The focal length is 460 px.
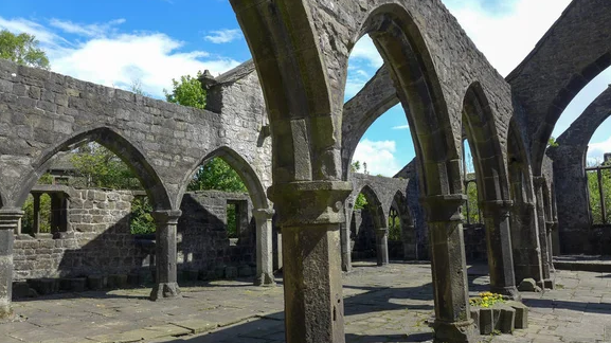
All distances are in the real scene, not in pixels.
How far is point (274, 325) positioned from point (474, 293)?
184 inches

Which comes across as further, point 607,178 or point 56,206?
point 607,178

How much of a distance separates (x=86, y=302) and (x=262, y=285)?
4157mm

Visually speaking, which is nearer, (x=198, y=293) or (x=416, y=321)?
(x=416, y=321)

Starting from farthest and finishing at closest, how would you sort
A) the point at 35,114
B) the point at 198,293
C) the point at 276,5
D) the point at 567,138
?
1. the point at 567,138
2. the point at 198,293
3. the point at 35,114
4. the point at 276,5

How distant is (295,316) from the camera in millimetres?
3301

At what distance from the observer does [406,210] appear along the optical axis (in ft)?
67.8

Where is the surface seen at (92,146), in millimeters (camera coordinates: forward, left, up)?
(26088, 12055, 1411)

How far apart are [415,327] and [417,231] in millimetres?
15484

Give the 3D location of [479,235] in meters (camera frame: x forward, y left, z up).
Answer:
(19.47, -7.32, -2.70)

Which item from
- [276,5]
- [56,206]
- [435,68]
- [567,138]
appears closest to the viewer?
[276,5]

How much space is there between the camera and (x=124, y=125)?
30.5 ft

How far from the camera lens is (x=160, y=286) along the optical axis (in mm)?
9521

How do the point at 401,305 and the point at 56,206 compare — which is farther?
the point at 56,206

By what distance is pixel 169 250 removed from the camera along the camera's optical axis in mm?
9773

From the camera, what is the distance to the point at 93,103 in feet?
29.0

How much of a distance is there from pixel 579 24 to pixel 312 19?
8871 millimetres

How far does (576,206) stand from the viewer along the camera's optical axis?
810 inches

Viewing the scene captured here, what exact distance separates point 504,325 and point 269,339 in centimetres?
301

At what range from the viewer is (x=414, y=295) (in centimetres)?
935

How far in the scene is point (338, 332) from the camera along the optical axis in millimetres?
3286

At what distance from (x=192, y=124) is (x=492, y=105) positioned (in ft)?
21.4

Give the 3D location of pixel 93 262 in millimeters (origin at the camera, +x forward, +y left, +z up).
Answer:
(12417, 5714, -2442)
